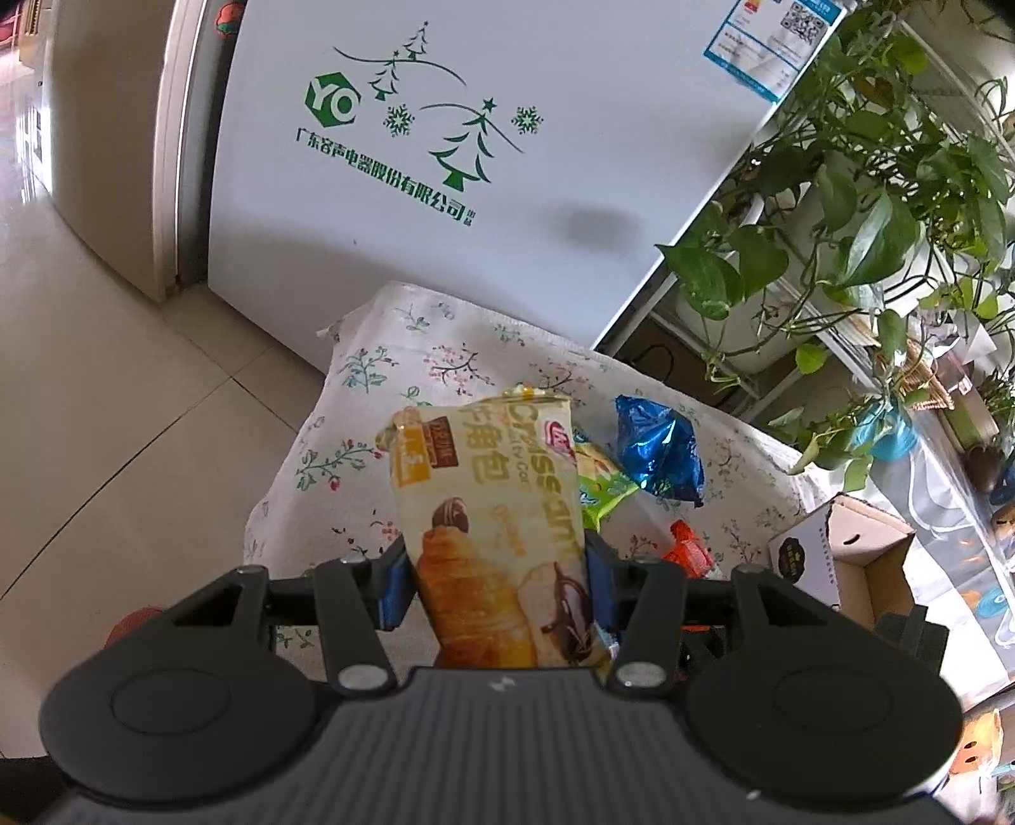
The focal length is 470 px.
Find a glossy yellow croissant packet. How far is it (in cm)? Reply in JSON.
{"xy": [502, 532], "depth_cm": 12.4}
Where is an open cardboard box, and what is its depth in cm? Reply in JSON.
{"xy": [849, 558], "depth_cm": 38.8}
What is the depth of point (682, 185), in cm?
30.5
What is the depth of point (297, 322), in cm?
55.9
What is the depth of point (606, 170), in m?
0.320
